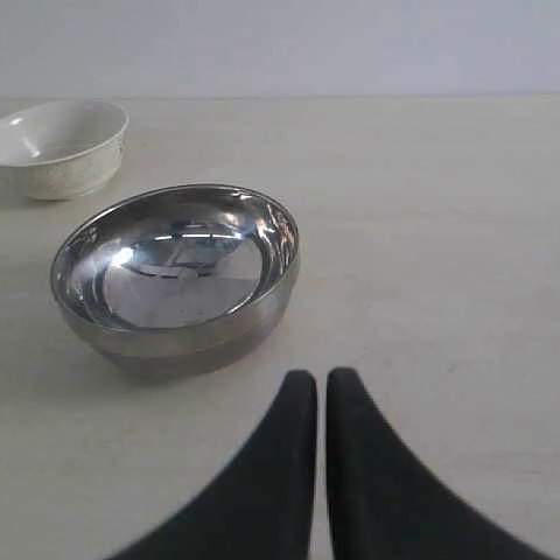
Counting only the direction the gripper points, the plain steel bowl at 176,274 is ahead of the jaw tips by 261 millimeters.
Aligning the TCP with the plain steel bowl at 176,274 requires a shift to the left.
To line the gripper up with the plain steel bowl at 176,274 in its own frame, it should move 97 millimeters to the left and 75 millimeters down.
